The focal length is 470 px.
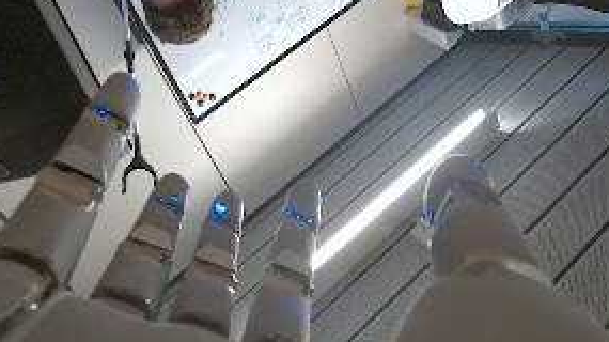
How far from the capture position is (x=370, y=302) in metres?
1.768

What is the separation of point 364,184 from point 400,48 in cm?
89.4

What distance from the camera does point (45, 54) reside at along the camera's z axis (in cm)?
63.8

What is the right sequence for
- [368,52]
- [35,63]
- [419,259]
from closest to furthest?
[35,63], [419,259], [368,52]

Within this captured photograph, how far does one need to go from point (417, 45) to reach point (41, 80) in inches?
98.65

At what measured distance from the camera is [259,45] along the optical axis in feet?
6.821

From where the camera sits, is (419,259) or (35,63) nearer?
(35,63)

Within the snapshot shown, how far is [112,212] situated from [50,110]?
1.627m

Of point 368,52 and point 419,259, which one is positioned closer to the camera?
point 419,259

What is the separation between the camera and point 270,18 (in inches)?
82.08

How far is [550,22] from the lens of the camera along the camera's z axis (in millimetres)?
2596

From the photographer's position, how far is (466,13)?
84.49 inches

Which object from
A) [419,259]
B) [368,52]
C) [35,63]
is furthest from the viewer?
[368,52]

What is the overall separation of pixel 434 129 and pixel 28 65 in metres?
2.075

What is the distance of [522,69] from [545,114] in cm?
43.7

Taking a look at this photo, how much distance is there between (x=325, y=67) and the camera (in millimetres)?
2590

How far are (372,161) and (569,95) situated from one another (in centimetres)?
91.3

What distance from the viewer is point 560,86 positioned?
227.6 cm

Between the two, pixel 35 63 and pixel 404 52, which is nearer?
pixel 35 63

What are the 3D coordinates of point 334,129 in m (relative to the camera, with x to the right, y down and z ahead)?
(0.163, -0.208, 2.703)

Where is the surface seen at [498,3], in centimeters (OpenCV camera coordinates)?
(79.8, -63.1, 205.0)

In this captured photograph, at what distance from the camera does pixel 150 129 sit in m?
2.175

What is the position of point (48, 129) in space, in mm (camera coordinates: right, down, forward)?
(-389, -56, 710)
